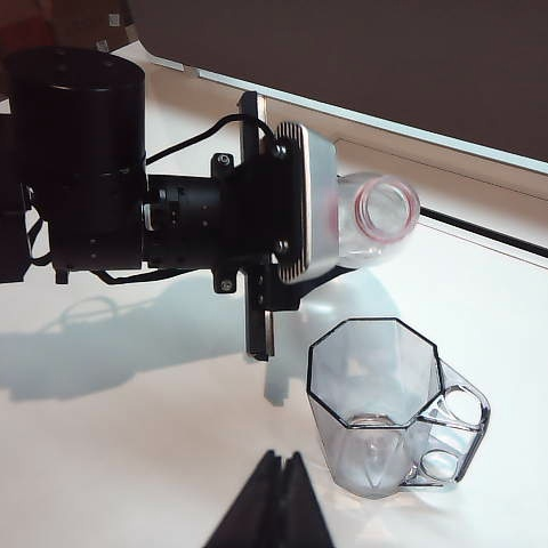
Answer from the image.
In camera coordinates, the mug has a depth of 0.349 m.
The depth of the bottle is 0.264 m.
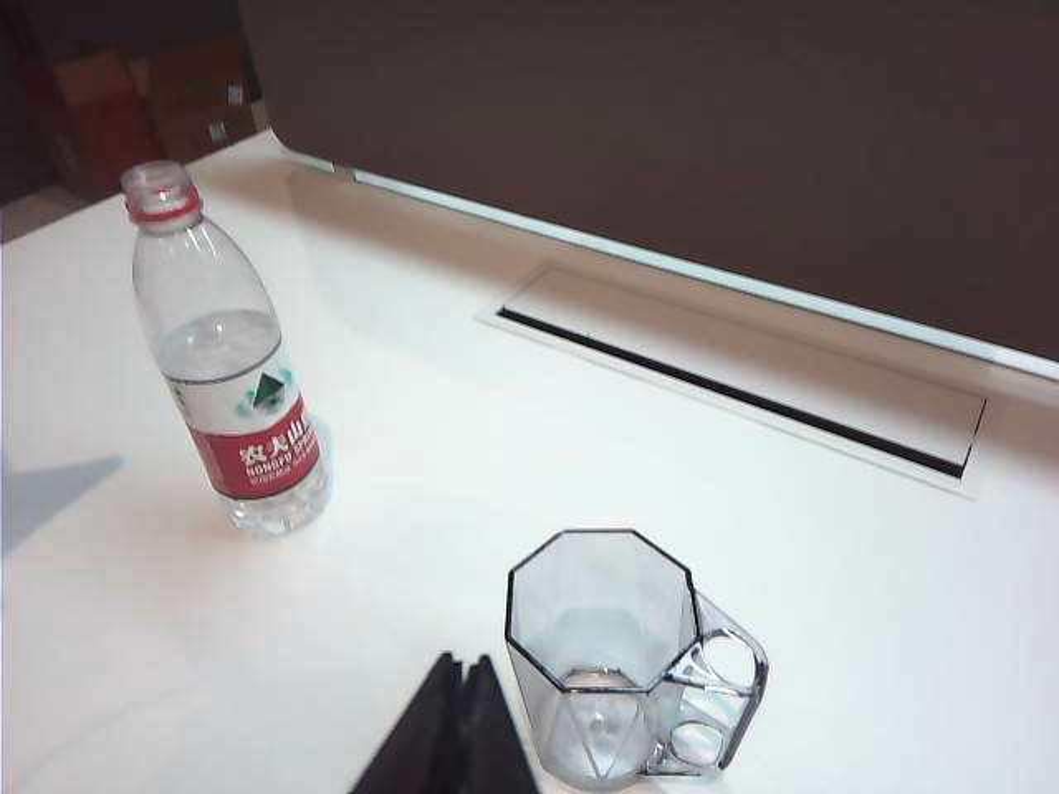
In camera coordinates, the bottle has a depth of 0.371 m.
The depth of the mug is 0.302 m.
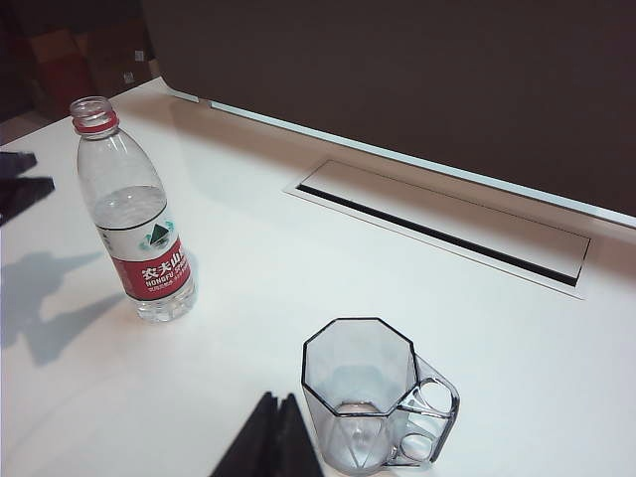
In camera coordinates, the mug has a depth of 0.284 m.
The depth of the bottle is 0.371 m.
